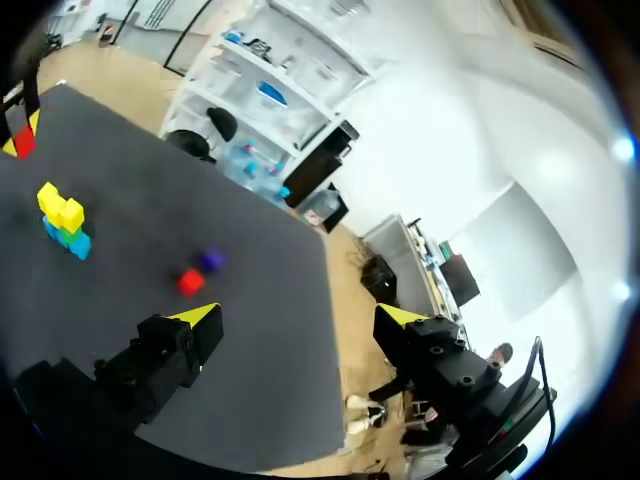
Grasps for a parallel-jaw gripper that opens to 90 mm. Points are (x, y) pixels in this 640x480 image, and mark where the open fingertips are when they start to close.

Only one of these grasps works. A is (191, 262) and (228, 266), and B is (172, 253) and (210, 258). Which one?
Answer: A

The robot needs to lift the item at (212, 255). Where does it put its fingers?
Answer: [[199, 253], [220, 270]]

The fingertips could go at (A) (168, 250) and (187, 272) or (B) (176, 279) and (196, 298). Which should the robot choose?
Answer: B

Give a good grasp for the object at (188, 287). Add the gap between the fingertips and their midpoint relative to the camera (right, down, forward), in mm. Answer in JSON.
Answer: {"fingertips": [[179, 274], [199, 296]], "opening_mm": 52, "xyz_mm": [-198, 90, 315]}

